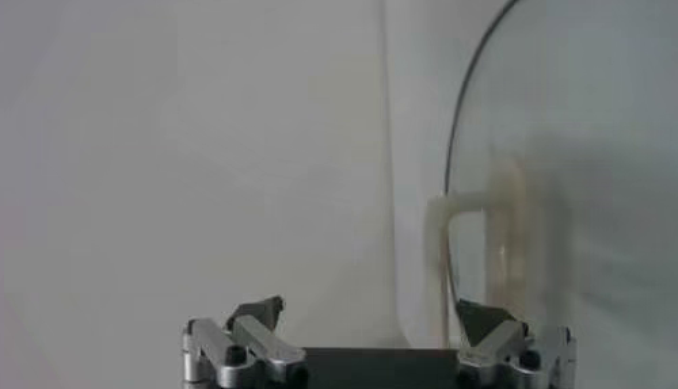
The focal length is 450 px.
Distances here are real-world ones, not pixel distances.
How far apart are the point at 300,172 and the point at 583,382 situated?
1.226 ft

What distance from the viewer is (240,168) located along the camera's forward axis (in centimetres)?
51.3

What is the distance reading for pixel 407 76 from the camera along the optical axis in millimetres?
429

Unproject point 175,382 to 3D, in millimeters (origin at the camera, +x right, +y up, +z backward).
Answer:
(-202, -233, -555)

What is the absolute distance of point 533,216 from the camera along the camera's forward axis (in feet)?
0.74

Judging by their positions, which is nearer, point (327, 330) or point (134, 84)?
point (134, 84)

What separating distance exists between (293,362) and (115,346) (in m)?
0.48

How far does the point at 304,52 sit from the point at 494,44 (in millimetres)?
285

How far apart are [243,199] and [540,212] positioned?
0.37m

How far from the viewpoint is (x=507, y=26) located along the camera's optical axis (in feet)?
0.77

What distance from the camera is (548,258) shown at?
8.62 inches

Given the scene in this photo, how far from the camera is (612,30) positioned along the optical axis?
164mm

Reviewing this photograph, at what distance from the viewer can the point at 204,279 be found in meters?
0.53

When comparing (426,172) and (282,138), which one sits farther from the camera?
(282,138)

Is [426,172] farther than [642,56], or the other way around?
[426,172]

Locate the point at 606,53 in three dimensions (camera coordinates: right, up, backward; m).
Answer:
(0.104, 0.055, -0.168)

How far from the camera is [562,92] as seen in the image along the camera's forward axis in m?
0.20

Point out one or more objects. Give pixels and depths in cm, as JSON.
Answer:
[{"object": "cover", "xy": [623, 149], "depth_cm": 16.5}]
